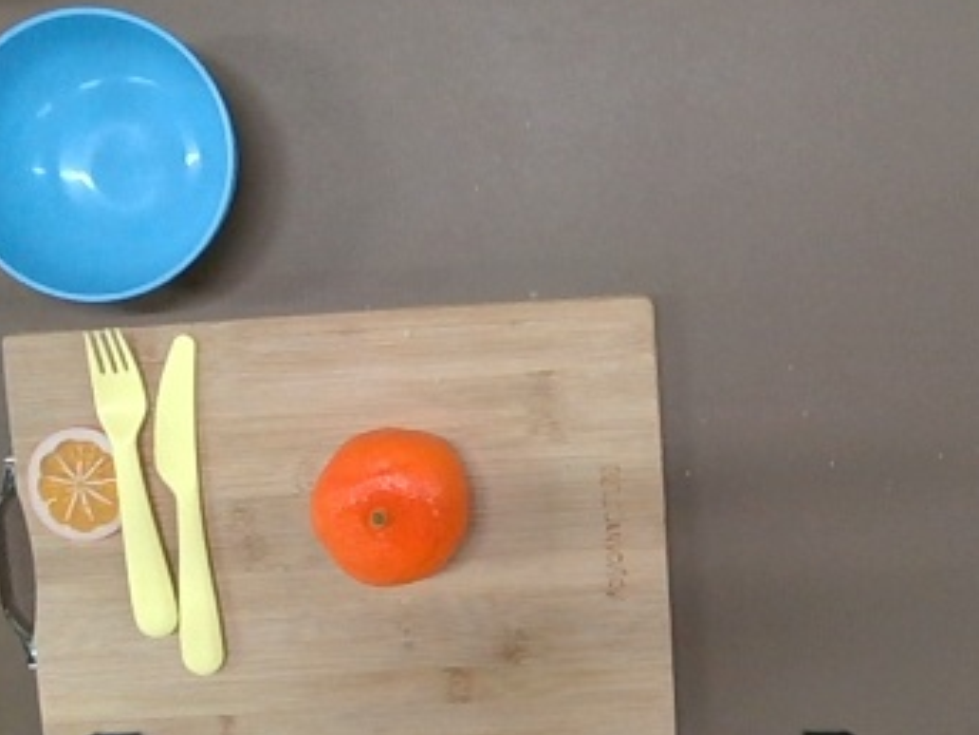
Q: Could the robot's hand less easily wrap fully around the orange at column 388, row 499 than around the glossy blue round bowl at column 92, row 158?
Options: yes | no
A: no
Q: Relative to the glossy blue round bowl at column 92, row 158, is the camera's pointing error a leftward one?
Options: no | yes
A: no
